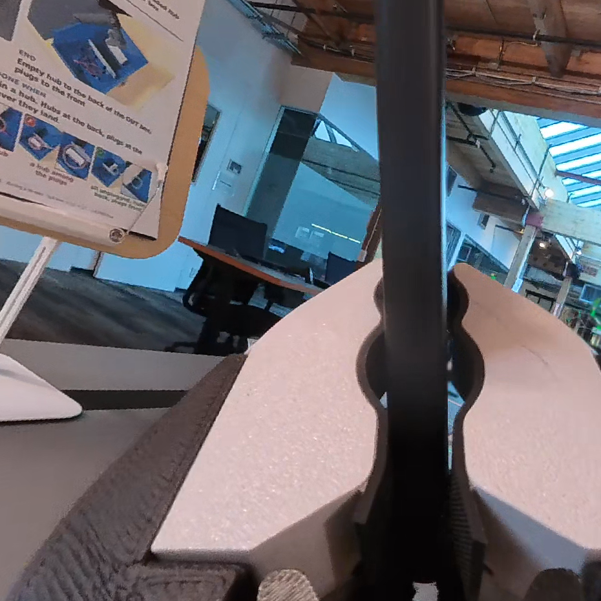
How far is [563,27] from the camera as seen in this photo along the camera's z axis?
154.45 inches

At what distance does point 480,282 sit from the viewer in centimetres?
10.9

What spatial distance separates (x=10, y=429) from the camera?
1.506 ft

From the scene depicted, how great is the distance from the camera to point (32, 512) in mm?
358

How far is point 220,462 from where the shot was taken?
0.08 meters

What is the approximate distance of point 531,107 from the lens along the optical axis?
14.391 ft

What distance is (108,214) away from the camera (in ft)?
1.70

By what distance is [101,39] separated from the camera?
504 mm

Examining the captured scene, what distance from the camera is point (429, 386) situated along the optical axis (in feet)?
0.29

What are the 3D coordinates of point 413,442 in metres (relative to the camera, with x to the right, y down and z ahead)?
(0.022, 0.026, 0.092)

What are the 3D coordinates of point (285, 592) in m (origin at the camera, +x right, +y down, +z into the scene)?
(0.000, 0.033, 0.060)
